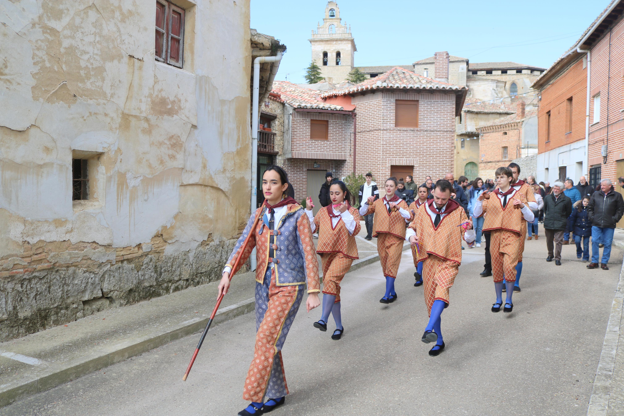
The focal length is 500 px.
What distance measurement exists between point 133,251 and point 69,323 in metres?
1.33

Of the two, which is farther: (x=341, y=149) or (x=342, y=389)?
(x=341, y=149)

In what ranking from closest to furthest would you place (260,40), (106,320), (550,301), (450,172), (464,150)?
(106,320) < (550,301) < (260,40) < (450,172) < (464,150)

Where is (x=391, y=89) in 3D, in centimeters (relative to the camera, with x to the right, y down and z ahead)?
(375, -558, 2370)

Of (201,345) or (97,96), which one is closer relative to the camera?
(201,345)

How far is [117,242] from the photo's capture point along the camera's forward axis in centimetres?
655

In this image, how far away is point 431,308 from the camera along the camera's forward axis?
5020mm

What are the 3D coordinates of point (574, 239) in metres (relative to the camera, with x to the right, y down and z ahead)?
(6.23, 0.74, 11.90)

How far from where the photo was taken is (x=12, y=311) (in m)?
5.11

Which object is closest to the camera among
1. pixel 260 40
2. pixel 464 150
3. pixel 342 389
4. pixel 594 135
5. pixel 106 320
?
pixel 342 389

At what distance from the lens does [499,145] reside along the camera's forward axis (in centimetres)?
4538

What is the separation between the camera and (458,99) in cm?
2544

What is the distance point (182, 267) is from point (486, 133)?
144 ft

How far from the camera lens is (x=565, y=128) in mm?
22844

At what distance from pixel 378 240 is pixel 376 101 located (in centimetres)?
1793

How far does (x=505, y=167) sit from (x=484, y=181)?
120ft

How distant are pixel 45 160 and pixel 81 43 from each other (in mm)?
1483

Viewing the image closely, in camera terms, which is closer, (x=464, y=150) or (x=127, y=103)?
(x=127, y=103)

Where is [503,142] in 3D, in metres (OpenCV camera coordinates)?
(17.24, -5.90, 45.09)

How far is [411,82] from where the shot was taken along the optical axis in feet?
79.3

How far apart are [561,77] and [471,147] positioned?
27322 millimetres

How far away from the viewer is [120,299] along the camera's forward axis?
657cm

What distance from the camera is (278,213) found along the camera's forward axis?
391 centimetres
